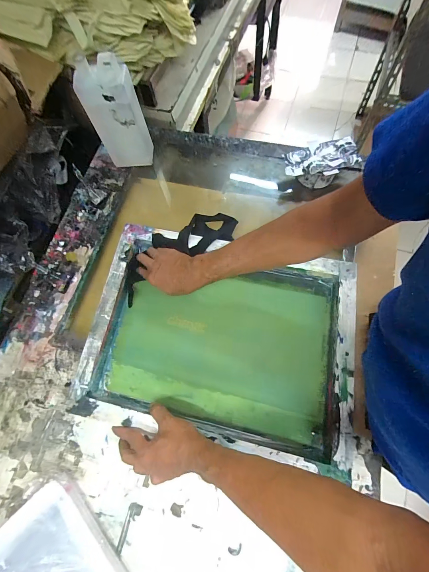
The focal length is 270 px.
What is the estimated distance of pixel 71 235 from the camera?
59.2 centimetres

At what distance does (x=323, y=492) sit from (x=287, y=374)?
0.228 metres

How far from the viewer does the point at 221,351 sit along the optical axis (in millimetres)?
498

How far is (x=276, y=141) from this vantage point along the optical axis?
1.759 metres

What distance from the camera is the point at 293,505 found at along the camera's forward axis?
25.9cm

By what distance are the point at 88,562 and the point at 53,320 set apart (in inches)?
15.46

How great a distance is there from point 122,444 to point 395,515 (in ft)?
1.220

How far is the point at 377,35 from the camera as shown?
5.650ft

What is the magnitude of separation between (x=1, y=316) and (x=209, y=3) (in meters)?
1.069

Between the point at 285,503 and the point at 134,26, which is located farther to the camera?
the point at 134,26

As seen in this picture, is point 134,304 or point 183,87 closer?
point 134,304

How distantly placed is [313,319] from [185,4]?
77.3cm

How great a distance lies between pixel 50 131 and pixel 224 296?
59.4cm

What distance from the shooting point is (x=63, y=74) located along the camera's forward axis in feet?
2.095

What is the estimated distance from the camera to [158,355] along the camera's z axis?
1.648 feet

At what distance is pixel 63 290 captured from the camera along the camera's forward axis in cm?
54.6

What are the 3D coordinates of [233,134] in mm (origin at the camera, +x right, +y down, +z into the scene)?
(120, -961, 1704)

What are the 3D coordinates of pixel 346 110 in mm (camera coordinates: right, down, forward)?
(816, -1087, 1665)

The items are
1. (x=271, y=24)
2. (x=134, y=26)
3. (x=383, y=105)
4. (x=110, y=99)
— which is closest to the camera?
(x=110, y=99)

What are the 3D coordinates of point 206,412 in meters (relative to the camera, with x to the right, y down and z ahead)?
(-0.014, 0.220, 0.467)

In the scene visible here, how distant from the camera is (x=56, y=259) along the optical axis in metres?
0.572

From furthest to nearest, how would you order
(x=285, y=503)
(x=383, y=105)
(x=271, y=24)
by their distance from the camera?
(x=271, y=24) → (x=383, y=105) → (x=285, y=503)

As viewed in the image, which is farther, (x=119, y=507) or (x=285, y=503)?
(x=119, y=507)
